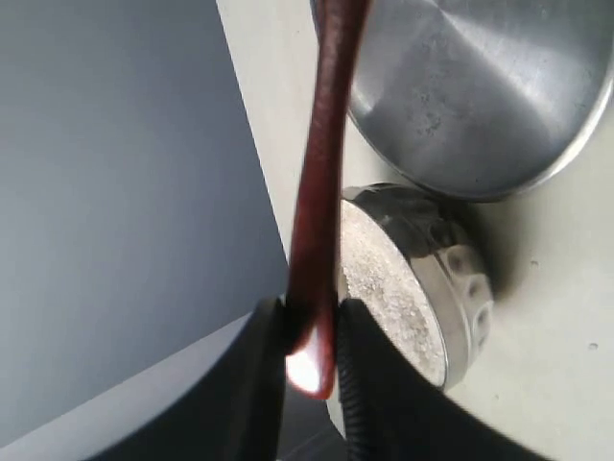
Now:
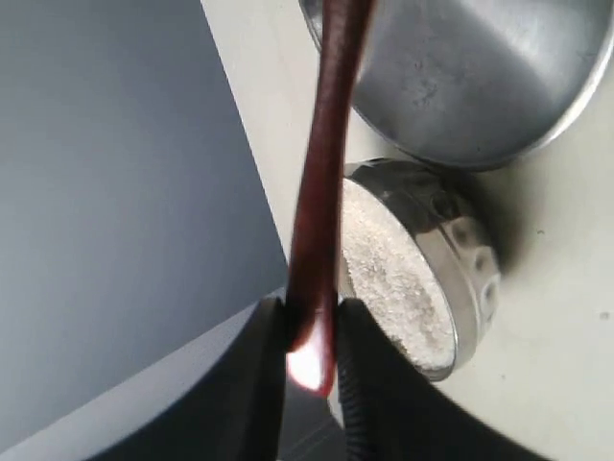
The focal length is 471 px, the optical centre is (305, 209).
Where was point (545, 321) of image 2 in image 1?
[534, 348]
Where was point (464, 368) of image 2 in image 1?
[454, 389]
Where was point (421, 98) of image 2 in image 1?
[425, 129]
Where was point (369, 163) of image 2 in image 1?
[372, 188]
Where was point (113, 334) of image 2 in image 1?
[110, 333]
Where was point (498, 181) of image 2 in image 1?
[495, 213]
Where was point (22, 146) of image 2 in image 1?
[33, 144]
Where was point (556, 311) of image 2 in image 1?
[545, 340]
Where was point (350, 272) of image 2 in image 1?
[349, 288]
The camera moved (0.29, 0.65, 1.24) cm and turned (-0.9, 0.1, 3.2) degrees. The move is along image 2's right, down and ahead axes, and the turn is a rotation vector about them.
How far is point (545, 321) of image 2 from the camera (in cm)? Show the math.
Same point in image 1: (534, 348)
Lens distortion: small
Corrected for the turn = (534, 348) rotated by (0.9, -0.1, -3.2) degrees = (539, 327)
Parallax in x = 539 - 545 = -6 px, too small to triangulate
Depth by eye: about 27.2 cm
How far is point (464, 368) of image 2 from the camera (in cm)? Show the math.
Same point in image 1: (454, 389)
Lens distortion: small
Corrected for the turn = (454, 389) rotated by (0.9, -0.1, -3.2) degrees = (462, 372)
Parallax in y = 372 - 368 = 4 px, too small to triangulate
Depth by eye: about 37.7 cm
